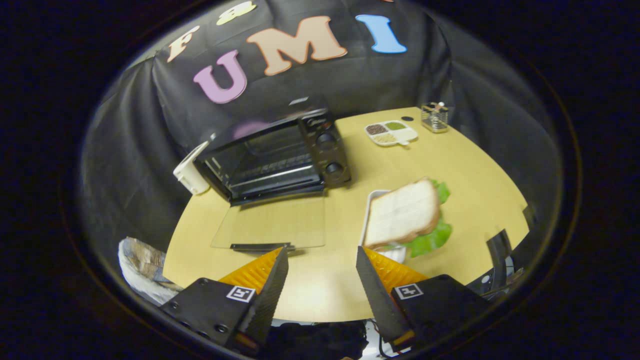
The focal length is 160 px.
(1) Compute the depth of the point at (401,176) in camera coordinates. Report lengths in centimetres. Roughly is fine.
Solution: 36
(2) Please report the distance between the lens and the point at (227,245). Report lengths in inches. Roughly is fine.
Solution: 13
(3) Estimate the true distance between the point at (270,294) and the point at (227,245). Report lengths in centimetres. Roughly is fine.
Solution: 34
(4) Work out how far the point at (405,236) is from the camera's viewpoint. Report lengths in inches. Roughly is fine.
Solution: 7
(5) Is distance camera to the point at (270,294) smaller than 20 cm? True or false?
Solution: True.
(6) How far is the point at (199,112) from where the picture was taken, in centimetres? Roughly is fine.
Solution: 58
